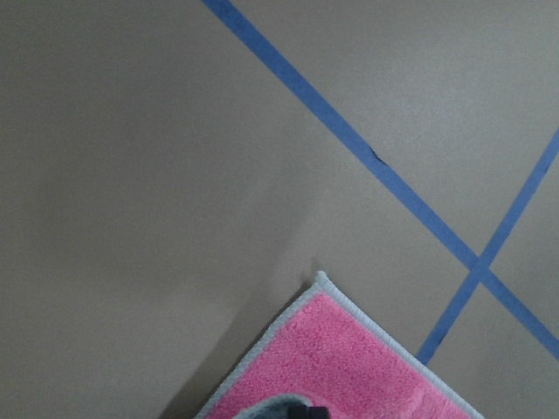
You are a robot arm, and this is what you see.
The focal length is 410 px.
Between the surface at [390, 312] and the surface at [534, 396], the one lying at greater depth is the surface at [534, 396].
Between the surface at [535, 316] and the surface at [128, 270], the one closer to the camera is the surface at [128, 270].
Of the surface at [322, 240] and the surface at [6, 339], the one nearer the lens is the surface at [6, 339].
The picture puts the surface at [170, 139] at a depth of 19.0 centimetres.
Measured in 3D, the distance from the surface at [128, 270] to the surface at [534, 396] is 26.6 centimetres.
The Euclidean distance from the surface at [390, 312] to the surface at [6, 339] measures 18.7 centimetres.
